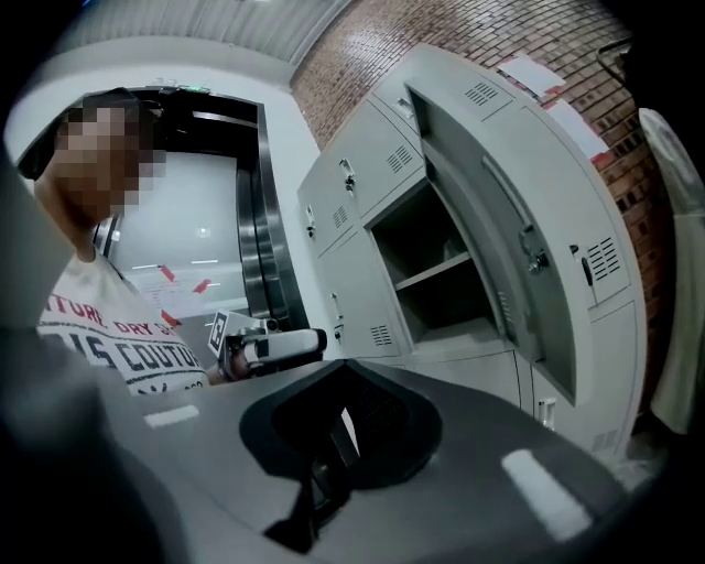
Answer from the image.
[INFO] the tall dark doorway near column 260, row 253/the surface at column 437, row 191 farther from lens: tall dark doorway near column 260, row 253
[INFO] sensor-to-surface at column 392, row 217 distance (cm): 50.6
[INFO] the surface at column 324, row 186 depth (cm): 66.5
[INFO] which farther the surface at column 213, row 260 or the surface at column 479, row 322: surface at column 213, row 260
